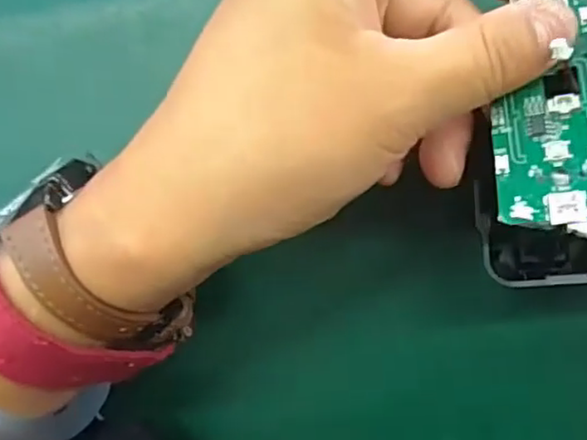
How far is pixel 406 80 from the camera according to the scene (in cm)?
14.3

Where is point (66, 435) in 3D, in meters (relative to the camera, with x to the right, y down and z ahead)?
(-0.067, 0.064, 0.196)

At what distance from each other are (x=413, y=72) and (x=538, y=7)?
4.1 centimetres

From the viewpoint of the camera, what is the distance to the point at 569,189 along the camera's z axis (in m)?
0.159

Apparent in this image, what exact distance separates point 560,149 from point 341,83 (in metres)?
0.063

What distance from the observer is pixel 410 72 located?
0.470 feet

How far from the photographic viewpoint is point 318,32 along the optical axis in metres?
0.142

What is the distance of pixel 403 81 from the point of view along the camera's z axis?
143mm

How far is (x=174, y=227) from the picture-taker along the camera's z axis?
14.5 cm

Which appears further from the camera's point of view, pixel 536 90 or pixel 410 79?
pixel 536 90

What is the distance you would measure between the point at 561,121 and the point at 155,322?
0.119m

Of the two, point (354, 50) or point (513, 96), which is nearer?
point (354, 50)

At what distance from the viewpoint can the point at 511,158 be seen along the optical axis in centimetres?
16.5

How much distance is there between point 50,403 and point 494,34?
16.0cm

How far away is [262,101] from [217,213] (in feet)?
0.088

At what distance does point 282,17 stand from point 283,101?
0.069ft

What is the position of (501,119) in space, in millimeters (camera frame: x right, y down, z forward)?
(55, -27, 167)

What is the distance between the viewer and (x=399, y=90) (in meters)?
0.142

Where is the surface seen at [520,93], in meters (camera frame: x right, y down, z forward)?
(0.061, -0.034, 0.167)

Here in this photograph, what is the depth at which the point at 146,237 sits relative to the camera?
0.145 meters
